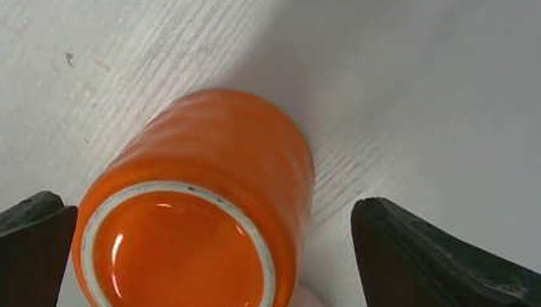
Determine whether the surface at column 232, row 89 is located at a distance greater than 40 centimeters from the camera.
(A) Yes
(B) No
B
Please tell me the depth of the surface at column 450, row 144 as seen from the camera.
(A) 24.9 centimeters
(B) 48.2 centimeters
A
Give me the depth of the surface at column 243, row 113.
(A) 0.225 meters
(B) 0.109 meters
A
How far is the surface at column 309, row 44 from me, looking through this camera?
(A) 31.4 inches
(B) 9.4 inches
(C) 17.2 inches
B
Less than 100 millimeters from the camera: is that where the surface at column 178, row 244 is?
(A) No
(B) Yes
A
